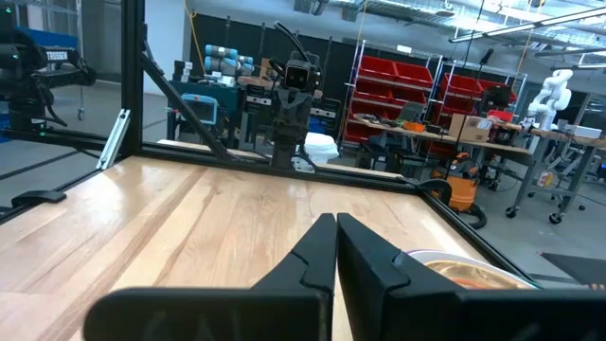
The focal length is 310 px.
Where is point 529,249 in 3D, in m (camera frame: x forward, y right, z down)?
(2.635, 1.955, 0.670)

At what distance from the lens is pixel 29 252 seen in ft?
1.148

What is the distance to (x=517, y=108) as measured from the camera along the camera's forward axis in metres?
4.784

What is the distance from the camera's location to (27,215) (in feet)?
1.379

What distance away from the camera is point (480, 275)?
37.7 centimetres

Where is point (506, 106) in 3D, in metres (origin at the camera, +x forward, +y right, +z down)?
(4.017, 2.665, -0.870)

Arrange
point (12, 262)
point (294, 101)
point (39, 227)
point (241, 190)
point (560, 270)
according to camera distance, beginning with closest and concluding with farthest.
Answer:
point (12, 262)
point (39, 227)
point (294, 101)
point (241, 190)
point (560, 270)

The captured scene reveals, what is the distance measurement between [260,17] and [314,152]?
293.5 centimetres

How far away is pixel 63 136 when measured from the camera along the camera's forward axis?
0.706 meters

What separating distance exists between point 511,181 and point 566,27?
102.40 inches

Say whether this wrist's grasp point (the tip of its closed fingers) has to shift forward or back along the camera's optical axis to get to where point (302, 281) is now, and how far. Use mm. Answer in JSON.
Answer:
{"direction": "back", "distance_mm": 49}

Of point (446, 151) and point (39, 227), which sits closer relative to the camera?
point (39, 227)

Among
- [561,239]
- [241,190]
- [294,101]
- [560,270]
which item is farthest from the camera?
[561,239]

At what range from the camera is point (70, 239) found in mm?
387

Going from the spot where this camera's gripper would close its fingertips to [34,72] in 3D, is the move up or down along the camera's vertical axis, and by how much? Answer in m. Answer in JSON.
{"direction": "up", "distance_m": 0.236}

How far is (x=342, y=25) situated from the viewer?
4.539 metres

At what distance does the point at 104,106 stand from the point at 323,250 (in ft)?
15.676

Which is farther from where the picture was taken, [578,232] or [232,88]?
[578,232]

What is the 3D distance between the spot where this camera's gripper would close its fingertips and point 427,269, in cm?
4.6

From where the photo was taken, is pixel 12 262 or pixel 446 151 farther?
pixel 446 151

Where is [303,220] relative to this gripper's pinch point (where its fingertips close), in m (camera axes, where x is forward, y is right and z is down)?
(0.445, -0.012, 0.068)

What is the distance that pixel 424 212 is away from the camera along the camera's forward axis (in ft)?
2.277

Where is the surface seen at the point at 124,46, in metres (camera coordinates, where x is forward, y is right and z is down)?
(0.644, -0.382, -0.266)

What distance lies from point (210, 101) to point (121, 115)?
2025 mm

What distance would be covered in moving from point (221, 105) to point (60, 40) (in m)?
2.071

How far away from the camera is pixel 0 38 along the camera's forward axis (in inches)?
24.61

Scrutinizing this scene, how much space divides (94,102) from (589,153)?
5994 mm
